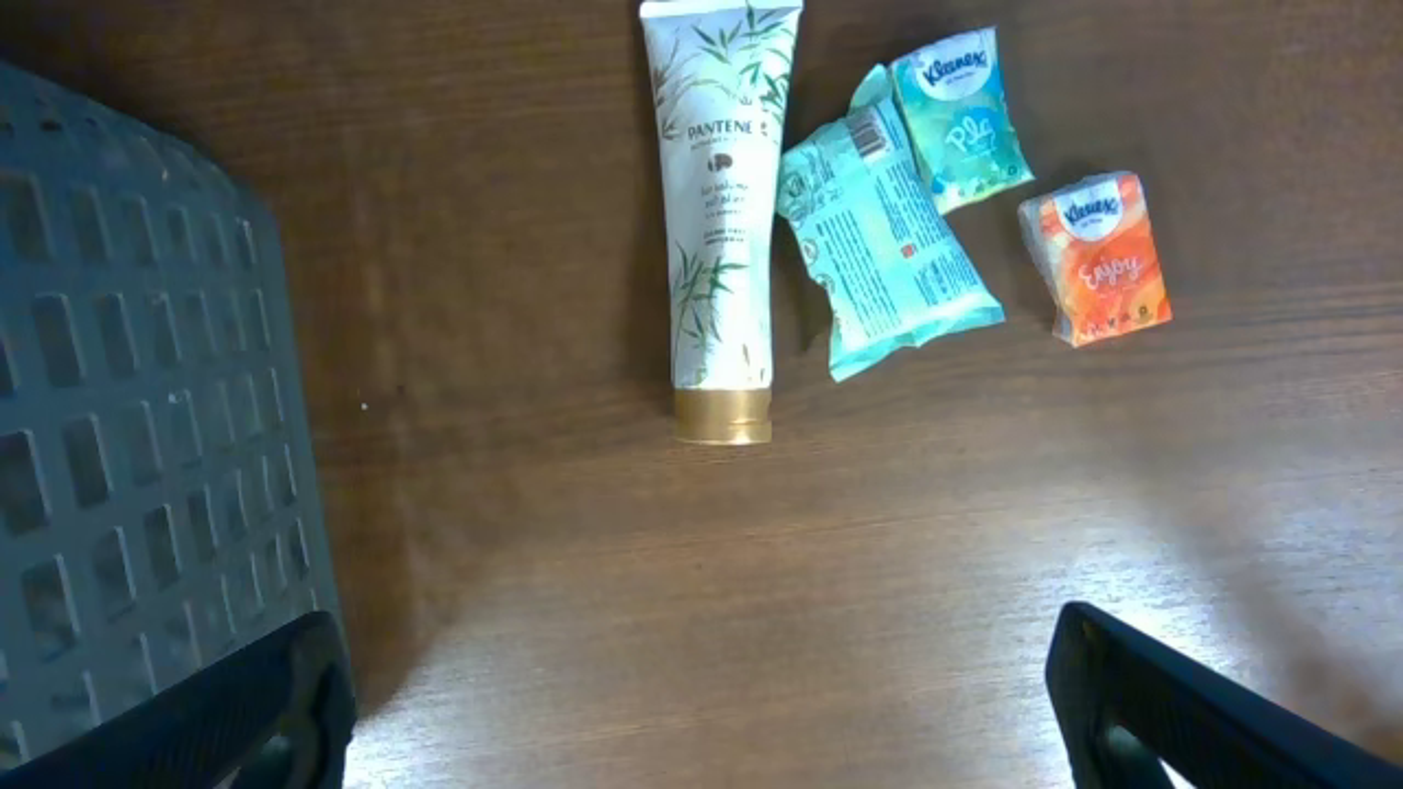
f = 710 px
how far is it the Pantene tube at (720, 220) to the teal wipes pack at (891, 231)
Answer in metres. ~0.078 m
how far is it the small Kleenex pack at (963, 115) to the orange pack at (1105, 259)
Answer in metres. ~0.098 m
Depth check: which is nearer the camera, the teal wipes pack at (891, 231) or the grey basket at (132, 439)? The grey basket is closer.
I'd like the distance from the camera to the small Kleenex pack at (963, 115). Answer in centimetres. I'd say 32.3 cm.
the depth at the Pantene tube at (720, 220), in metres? That's 0.321 m.
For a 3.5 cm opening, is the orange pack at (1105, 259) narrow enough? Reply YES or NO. NO.
